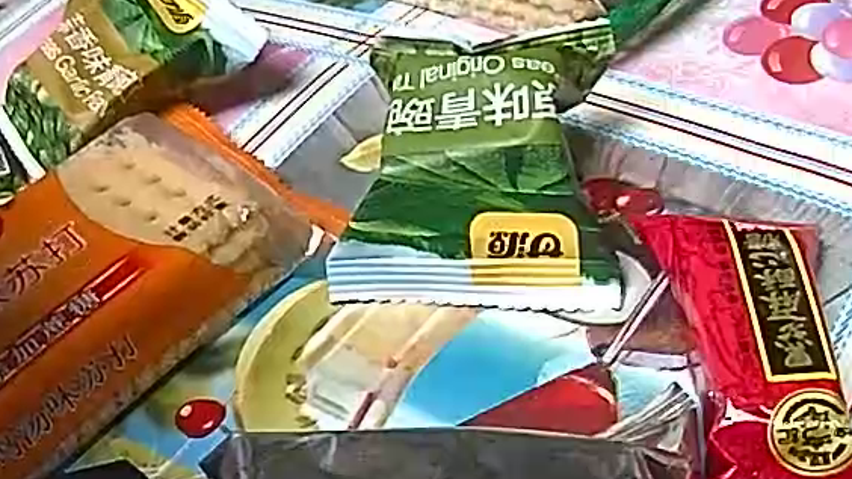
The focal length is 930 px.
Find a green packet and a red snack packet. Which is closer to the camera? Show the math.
Green packet: pixel (473, 212), depth ~ 16.2 cm
Red snack packet: pixel (792, 478), depth ~ 12.4 cm
Compare the depths: 12.4 < 16.2
Closer to the camera: red snack packet
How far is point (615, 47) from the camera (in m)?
0.206
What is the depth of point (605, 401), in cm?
15.2
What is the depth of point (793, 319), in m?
0.136
